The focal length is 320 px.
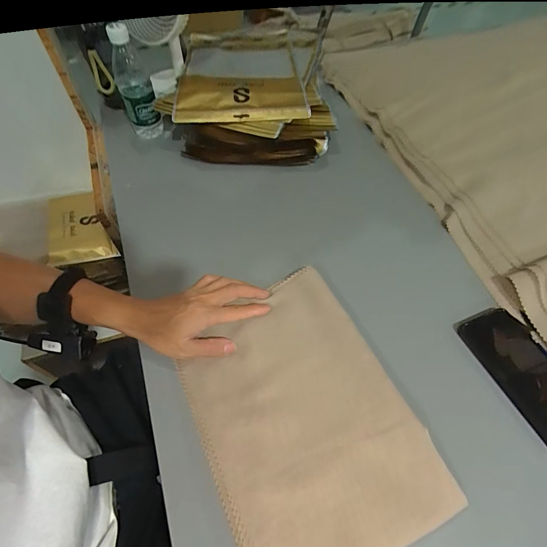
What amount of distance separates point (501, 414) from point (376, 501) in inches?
7.62

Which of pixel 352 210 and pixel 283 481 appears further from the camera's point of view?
pixel 352 210

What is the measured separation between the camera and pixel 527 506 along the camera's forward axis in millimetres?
318

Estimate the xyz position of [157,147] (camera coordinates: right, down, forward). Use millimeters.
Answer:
(-235, -251, 666)

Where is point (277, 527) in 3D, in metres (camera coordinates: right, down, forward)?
(0.004, 0.234, 0.279)

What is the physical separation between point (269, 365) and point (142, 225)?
1.746 feet

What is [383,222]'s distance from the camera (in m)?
0.622

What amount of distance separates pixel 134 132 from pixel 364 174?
466mm

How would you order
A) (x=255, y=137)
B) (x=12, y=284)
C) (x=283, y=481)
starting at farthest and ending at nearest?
(x=255, y=137) > (x=12, y=284) > (x=283, y=481)

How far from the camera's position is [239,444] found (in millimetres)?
324

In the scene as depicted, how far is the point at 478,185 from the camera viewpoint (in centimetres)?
52.1

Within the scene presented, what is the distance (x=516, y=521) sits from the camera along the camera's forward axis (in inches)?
12.26

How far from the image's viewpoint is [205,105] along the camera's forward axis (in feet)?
2.019

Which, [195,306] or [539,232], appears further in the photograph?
[539,232]

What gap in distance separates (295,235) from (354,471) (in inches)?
18.36

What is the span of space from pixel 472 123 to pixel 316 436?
2.008ft

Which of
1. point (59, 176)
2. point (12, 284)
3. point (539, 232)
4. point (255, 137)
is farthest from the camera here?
point (59, 176)

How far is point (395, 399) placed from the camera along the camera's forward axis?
13.88 inches

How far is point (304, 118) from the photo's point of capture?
0.595 meters

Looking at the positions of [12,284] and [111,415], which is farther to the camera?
[111,415]

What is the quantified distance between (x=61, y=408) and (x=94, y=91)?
2.013 ft

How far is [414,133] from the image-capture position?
0.751 m

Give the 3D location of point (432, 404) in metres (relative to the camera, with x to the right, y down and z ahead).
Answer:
(0.216, 0.179, 0.426)
